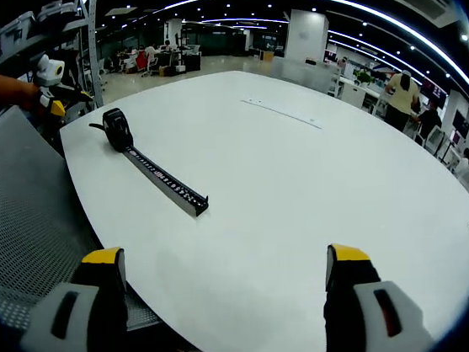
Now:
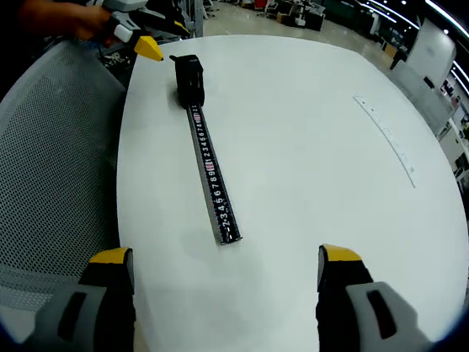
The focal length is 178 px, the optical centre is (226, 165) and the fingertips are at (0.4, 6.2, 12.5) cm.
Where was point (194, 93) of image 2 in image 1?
[123, 139]
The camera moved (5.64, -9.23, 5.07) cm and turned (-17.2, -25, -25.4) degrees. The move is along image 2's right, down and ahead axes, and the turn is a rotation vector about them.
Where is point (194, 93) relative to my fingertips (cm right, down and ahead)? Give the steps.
Match in image 1: (123, 139)
Lens distortion: too large to triangulate
Estimated depth ≈ 29.1 cm
Right of the camera ≈ -5.6 cm
Down from the camera ≈ -12.5 cm
From the fingertips = (right, down, depth) - fingertips = (-5.6, -12.5, 29.1) - (0.4, 6.2, 12.5) = (-6.0, -18.7, 16.6) cm
Is that point where the fingertips would close? no
